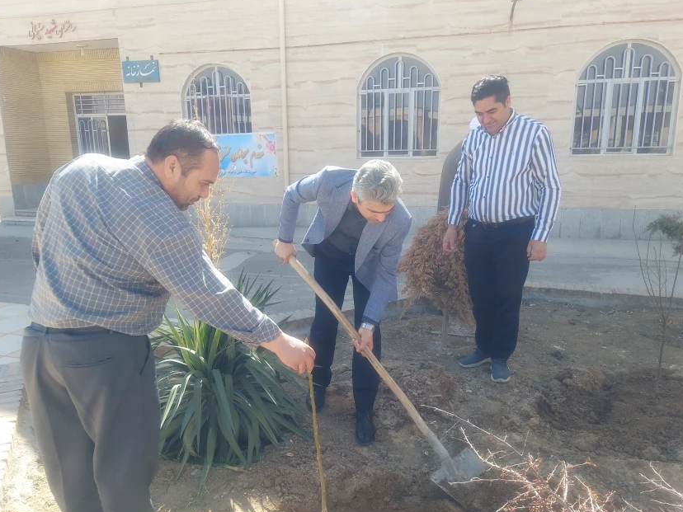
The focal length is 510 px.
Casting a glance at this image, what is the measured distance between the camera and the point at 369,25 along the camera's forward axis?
8945 millimetres

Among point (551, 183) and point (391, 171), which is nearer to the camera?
point (391, 171)

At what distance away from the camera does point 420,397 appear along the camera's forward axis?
132 inches

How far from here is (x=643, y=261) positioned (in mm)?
7595

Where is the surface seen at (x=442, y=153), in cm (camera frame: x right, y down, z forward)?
(178, -180, 899)

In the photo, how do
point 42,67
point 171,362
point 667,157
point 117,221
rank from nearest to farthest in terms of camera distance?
1. point 117,221
2. point 171,362
3. point 667,157
4. point 42,67

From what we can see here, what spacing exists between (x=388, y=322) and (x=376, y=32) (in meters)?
6.06

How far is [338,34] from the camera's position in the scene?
911 cm

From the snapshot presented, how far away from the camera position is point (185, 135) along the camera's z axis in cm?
175

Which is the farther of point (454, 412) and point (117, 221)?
point (454, 412)

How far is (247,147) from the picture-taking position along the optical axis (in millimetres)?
9937

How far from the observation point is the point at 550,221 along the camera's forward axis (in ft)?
11.1

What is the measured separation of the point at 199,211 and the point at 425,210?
6539 millimetres

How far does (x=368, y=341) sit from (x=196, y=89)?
883 centimetres

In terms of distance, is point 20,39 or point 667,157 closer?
point 667,157

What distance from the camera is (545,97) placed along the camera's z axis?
8.42 meters

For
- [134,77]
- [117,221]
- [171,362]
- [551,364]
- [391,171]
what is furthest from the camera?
[134,77]

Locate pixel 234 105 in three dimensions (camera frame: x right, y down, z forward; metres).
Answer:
(-2.08, -2.92, 9.93)

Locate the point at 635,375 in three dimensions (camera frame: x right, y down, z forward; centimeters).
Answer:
(216, 88, 375)

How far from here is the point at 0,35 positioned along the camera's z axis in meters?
10.7

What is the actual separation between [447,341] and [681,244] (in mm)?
1988

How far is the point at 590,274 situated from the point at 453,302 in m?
3.72

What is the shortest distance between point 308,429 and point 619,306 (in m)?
3.77
